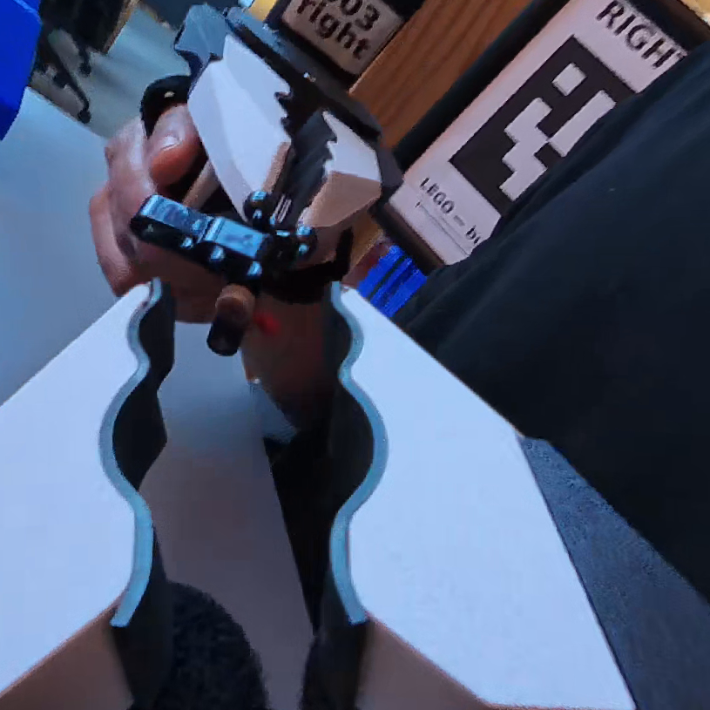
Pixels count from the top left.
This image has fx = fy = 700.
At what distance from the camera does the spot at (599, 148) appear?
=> About 43.7 centimeters.
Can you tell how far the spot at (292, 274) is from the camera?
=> About 22.4 centimeters.
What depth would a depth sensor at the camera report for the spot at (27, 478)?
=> About 8.2 centimeters.
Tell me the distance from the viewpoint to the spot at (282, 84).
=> About 22.6 centimeters.
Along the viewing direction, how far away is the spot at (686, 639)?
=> About 7.4 centimeters.
